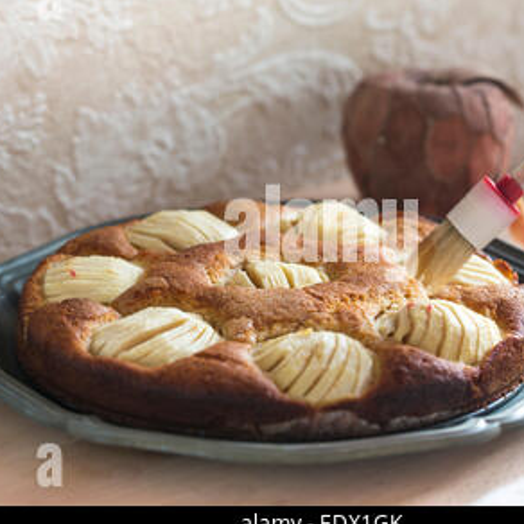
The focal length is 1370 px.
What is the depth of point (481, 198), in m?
0.70
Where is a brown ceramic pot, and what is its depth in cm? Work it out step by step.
Position in the image: (427, 135)
Edge pixels: (345, 148), (514, 121)
Apparent span = √((514 − 345)² + (148 − 121)²) = 171 px
True span ≈ 11.4 cm
Distance = focal length × true span ÷ apparent span = 1370 × 11.4 ÷ 171 = 91.3 cm
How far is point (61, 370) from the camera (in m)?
0.63
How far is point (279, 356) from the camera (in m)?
0.63
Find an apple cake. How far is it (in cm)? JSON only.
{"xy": [270, 325], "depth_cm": 65.6}
